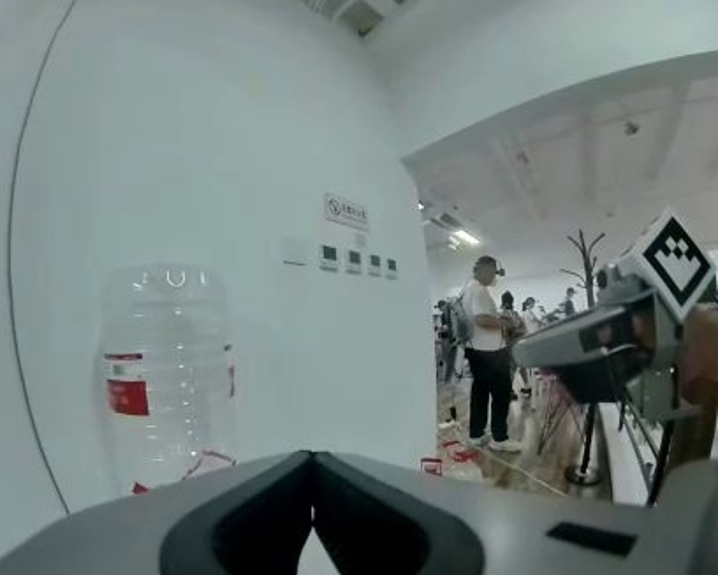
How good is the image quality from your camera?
The image is fairly soft and a little hazy, with wide-angle distortion that curves straight lines.

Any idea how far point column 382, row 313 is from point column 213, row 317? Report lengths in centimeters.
85.5

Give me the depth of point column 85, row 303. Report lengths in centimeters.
38.5

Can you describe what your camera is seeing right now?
Dark gripper fingers are at the bottom, with a large clear plastic bottle in front of a white wall on the left, and on the right a second device with a patterned marker and people standing in a bright room.

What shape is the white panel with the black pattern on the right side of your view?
It is a flat square, tilted so that it looks like a diamond.

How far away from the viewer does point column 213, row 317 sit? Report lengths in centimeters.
41.2

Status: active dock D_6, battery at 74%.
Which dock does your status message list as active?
Dock D_6

